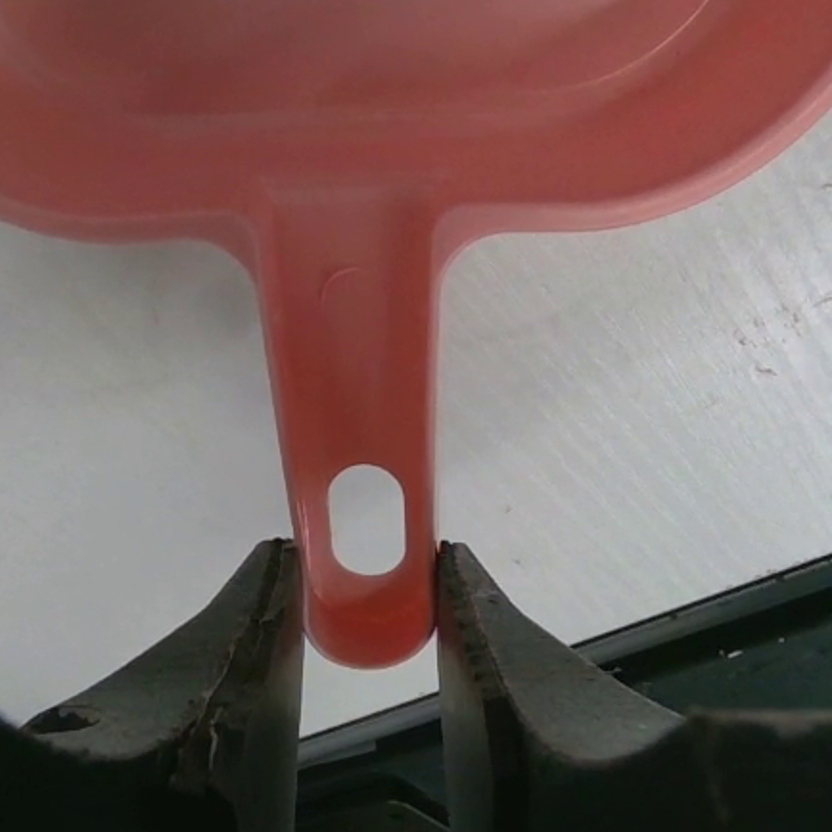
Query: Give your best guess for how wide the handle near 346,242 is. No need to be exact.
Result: 23mm
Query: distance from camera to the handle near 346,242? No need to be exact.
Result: 115mm
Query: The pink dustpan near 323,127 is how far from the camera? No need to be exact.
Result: 134mm
